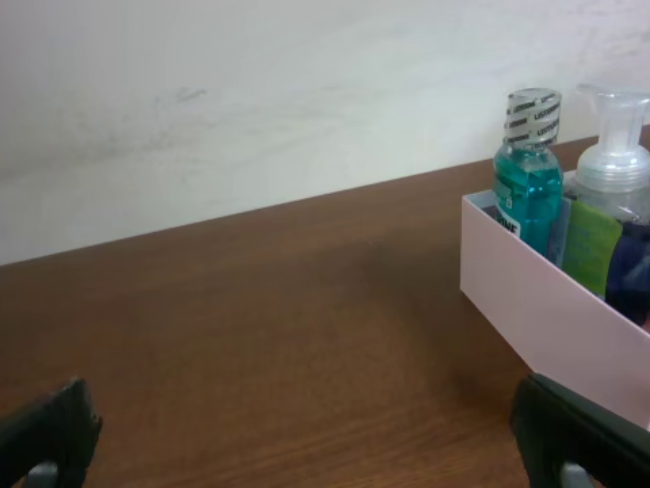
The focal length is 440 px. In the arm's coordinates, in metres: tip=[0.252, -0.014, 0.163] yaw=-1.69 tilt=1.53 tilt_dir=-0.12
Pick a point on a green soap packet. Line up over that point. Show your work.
Green soap packet: pixel (595, 229)
Where the gripper would land: below the image
Offset right in the image ~ 0.188 m
Offset up in the image ~ 0.204 m
Image right, in the arm's axes = (cos(yaw), sin(yaw)) = (cos(-1.69), sin(-1.69)) = (-0.119, -0.993)
Image up, in the arm's axes = (-sin(yaw), cos(yaw)) = (0.993, -0.119)
Move = offset right * image right + offset up * image up = 0.188 * (-0.119, -0.993) + 0.204 * (0.993, -0.119) = (0.180, -0.211) m
Goal = tip + move = (0.252, -0.014) + (0.180, -0.211) = (0.432, -0.225) m
Length of the move = sqrt(0.180**2 + (-0.211)**2) = 0.277 m
Lined up before the move (within 0.02 m)? 0.277 >= 0.02, so no
